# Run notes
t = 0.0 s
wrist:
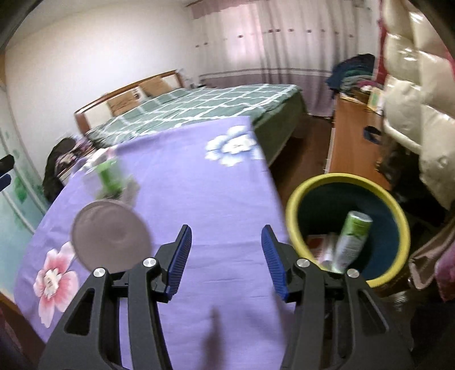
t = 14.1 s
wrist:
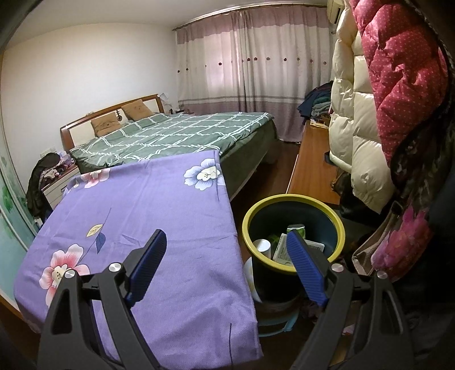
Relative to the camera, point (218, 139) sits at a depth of 125 centimeters.
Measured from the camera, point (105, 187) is 48 centimeters away.
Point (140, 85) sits 244 centimeters from the camera.
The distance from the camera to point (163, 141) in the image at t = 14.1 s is 143 centimeters.
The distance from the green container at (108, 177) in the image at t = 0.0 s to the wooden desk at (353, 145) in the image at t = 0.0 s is 84 centimeters.
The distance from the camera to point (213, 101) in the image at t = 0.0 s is 152 centimeters.
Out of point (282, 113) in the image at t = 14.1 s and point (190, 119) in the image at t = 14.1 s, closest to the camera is point (190, 119) in the image at t = 14.1 s.
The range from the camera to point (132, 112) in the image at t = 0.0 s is 184 centimeters.
